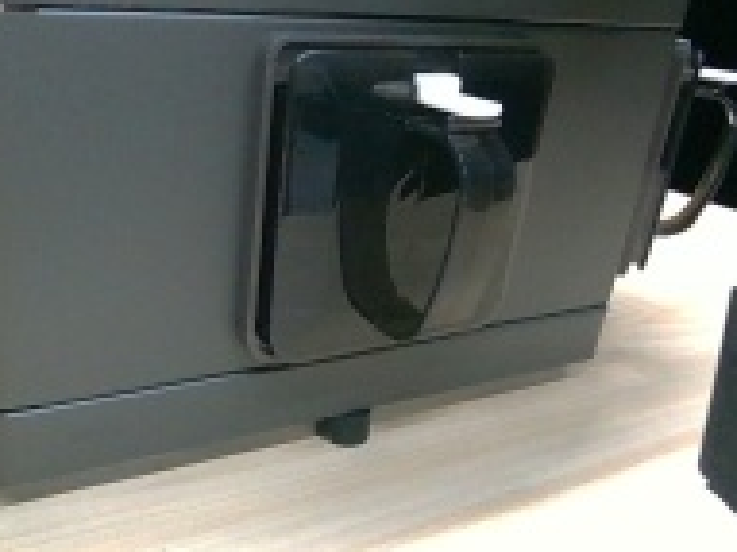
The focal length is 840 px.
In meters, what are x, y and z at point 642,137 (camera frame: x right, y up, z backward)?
(0.088, 0.046, -0.290)

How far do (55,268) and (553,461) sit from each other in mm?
167

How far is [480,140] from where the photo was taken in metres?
0.208

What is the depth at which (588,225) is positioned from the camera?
11.53 inches

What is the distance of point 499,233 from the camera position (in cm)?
21.6

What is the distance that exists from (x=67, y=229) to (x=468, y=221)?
0.311ft

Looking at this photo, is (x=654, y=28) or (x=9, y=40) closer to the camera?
(x=9, y=40)

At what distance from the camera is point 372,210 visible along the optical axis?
21.6 centimetres

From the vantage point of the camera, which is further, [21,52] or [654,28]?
[654,28]

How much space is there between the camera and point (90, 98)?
0.574ft

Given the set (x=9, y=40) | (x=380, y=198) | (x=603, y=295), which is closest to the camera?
(x=9, y=40)

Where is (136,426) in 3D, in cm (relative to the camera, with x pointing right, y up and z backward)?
(-6.2, -4.0, -21.7)

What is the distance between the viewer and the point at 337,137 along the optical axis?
0.685 ft

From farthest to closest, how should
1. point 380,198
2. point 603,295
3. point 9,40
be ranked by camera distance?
1. point 603,295
2. point 380,198
3. point 9,40

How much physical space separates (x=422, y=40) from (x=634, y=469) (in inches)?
5.93

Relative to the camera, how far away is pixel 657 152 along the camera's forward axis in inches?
11.83

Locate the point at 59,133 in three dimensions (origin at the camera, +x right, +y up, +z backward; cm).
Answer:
(-6.7, 3.1, -17.4)

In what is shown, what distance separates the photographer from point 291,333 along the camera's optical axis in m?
0.227

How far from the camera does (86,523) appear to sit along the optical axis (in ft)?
0.682

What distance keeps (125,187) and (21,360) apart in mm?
48

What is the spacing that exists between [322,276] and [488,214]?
46mm

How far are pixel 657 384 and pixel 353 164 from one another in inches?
7.25
